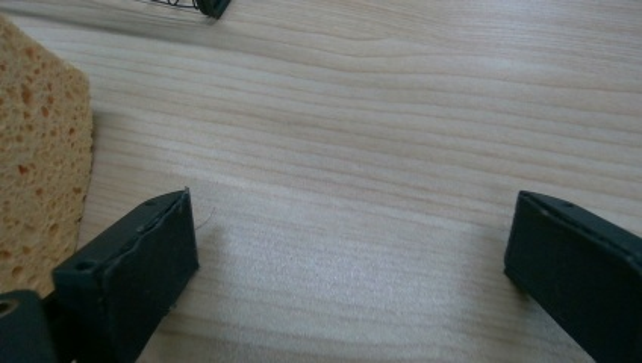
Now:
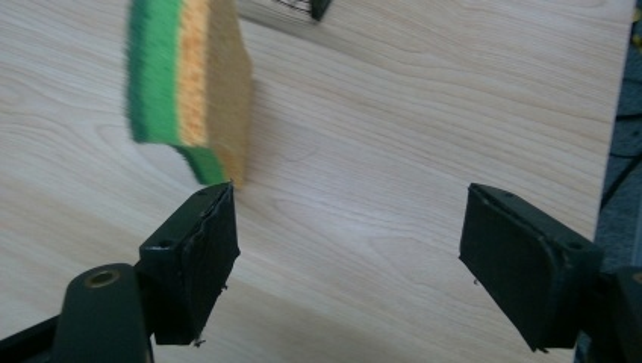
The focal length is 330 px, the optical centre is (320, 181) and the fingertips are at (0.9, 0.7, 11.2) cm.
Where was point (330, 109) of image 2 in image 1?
[238, 141]
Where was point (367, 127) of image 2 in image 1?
[305, 162]
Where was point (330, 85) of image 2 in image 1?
[237, 103]
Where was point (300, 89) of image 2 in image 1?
[185, 117]
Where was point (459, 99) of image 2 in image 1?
[456, 94]
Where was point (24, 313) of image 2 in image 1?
out of view
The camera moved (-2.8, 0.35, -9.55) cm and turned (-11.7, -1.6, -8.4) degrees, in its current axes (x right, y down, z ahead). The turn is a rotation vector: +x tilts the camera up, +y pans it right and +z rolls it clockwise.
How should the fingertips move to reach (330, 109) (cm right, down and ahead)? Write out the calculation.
Match in image 1: (238, 141)
Lens distortion: small
With the camera's turn undone = (238, 141) rotated by (11.7, 1.6, 8.4) degrees = (256, 59)
Disparity in x = 256 − 330 = -74 px
Pixels from centre = 256 − 320 = -64 px
Depth = (focal length × move right − pixels from centre × move ahead) / disparity = (330 × (-2.8) − (-64) × (-9.55)) / (-74) = (-924 − 611.2) / (-74) = -1535.2 / (-74) = 20.7 cm
Right of the camera = (x − centre x) × depth / focal length = (330 − 320) × 20.7 / 330 = 0.6 cm
Down from the camera = (y − centre y) × depth / focal length = (109 − 181) × 20.7 / 330 = -4.5 cm
Offset = (right, down, depth) − fingertips = (0.6, -4.5, 20.7) − (0.9, 0.7, 11.2) = (-0.3, -5.2, 9.5) cm
Would closing now pinch that exact spot? no
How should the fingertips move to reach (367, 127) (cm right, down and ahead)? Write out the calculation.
Match in image 1: (305, 162)
Lens distortion: small
With the camera's turn undone = (305, 162) rotated by (11.7, 1.6, 8.4) degrees = (322, 91)
Disparity in x = 322 − 367 = -45 px
Pixels from centre = 322 − 320 = 2 px
Depth = (focal length × move right − pixels from centre × move ahead) / disparity = (330 × (-2.8) − 2 × (-9.55)) / (-45) = (-924 − (-19.1)) / (-45) = -904.9 / (-45) = 20.1 cm
Right of the camera = (x − centre x) × depth / focal length = (367 − 320) × 20.1 / 330 = 2.9 cm
Down from the camera = (y − centre y) × depth / focal length = (127 − 181) × 20.1 / 330 = -3.3 cm
Offset = (right, down, depth) − fingertips = (2.9, -3.3, 20.1) − (0.9, 0.7, 11.2) = (2.0, -4.0, 8.9) cm
Would closing now pinch that exact spot? no
